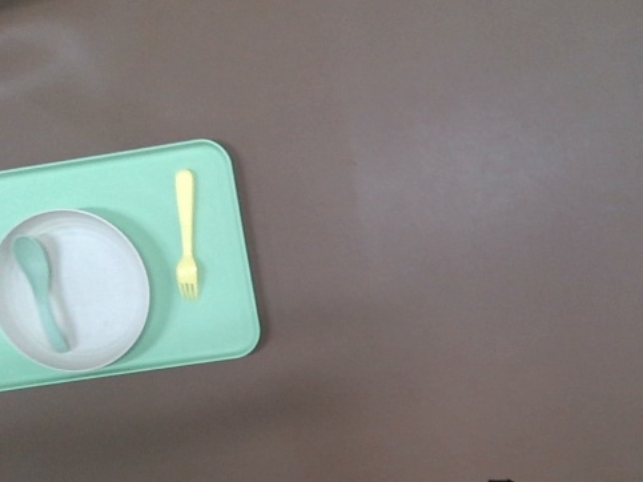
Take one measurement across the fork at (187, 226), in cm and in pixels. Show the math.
Physical size ≈ 15.6 cm
Edge pixels: (187, 169), (187, 298)
Size in pixels = 298 − 169 = 129 px
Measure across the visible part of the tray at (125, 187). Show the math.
Physical size ≈ 26.7 cm
Edge pixels: (77, 160), (112, 374)
Size in pixels = √((112 − 77)² + (374 − 160)²) = 217 px
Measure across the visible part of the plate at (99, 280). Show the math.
Physical size ≈ 20.0 cm
Edge pixels: (69, 209), (69, 370)
Size in pixels = 370 − 209 = 161 px
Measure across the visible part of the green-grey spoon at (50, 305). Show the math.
Physical size ≈ 15.1 cm
Edge pixels: (23, 236), (68, 351)
Size in pixels = √((68 − 23)² + (351 − 236)²) = 123 px
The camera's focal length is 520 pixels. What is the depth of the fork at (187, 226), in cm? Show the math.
Distance = focal length × physical size / size in pixels = 520 × 15.6 / 129 = 62.9 cm
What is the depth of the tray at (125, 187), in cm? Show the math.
Distance = focal length × physical size / size in pixels = 520 × 26.7 / 217 = 64.0 cm
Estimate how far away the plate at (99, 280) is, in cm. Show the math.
Distance = focal length × physical size / size in pixels = 520 × 20.0 / 161 = 64.6 cm
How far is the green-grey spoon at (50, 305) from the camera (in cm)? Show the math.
Distance = focal length × physical size / size in pixels = 520 × 15.1 / 123 = 63.8 cm
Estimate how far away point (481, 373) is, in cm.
64.2
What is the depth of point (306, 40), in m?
0.595
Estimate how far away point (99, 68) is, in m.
0.605
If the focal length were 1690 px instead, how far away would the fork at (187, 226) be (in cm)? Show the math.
Distance = focal length × physical size / size in pixels = 1690 × 15.6 / 129 = 204.4 cm
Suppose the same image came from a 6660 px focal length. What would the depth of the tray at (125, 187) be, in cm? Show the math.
Distance = focal length × physical size / size in pixels = 6660 × 26.7 / 217 = 819.5 cm
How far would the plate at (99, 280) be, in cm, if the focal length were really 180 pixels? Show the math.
Distance = focal length × physical size / size in pixels = 180 × 20.0 / 161 = 22.4 cm
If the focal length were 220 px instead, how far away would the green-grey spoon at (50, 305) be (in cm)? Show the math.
Distance = focal length × physical size / size in pixels = 220 × 15.1 / 123 = 27.0 cm
